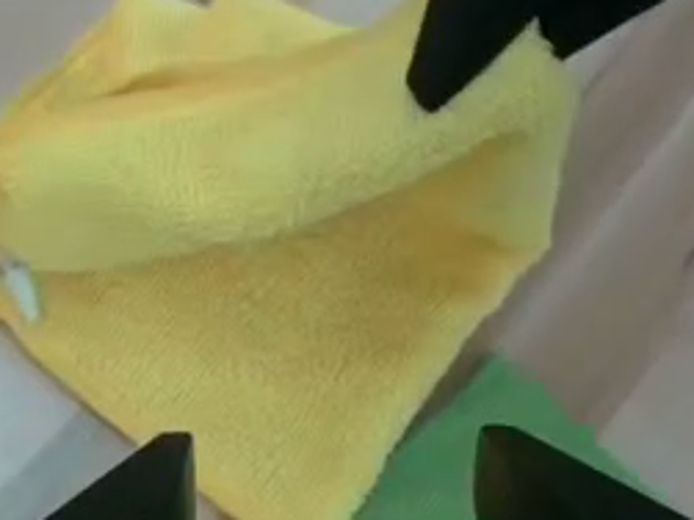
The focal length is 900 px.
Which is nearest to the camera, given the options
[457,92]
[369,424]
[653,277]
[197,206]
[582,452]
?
[457,92]

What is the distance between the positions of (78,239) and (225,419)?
0.072m

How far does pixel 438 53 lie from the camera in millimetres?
171

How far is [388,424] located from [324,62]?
0.119 m

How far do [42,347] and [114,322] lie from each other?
23 mm

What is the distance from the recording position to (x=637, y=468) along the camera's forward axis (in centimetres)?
30.5

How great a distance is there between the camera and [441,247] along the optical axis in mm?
286

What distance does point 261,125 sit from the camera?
19.8cm

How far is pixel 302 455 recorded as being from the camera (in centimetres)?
26.5

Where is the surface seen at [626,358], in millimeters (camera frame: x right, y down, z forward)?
(95, 34, 318)

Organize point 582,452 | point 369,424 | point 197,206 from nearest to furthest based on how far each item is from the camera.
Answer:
point 197,206
point 369,424
point 582,452

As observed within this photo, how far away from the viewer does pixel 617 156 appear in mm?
346

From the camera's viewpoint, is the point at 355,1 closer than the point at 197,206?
No

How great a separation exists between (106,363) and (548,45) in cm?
15.7

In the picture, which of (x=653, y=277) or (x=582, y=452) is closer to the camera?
(x=582, y=452)

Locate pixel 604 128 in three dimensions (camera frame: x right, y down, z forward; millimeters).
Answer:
(94, -48, 348)

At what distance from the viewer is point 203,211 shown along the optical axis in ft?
0.669

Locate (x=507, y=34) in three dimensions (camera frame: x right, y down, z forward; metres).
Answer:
(0.028, -0.040, 0.167)

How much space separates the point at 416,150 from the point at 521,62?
0.091ft

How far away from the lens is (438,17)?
170mm

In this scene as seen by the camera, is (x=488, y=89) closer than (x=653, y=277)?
Yes

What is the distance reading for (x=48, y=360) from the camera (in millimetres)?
258
